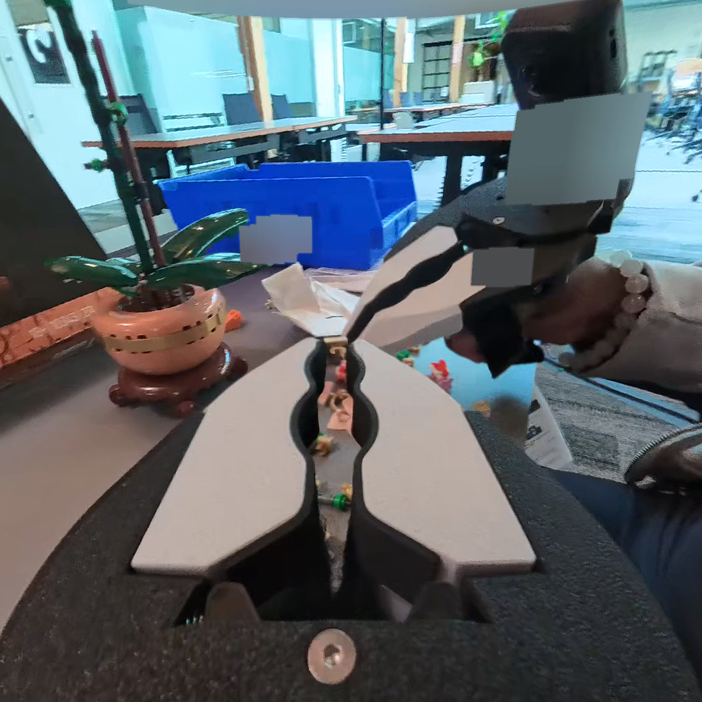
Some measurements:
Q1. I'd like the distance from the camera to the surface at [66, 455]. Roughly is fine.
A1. The camera is 0.24 metres from the surface at [66, 455].

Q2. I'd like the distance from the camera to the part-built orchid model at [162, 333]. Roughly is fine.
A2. The camera is 0.23 metres from the part-built orchid model at [162, 333].

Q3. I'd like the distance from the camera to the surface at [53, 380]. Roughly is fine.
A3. The camera is 0.31 metres from the surface at [53, 380].

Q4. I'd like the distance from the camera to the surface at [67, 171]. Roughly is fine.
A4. The camera is 4.51 metres from the surface at [67, 171].

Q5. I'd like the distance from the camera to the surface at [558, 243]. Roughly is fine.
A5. The camera is 0.20 metres from the surface at [558, 243].

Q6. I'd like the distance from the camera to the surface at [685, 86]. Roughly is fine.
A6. The camera is 5.36 metres from the surface at [685, 86].

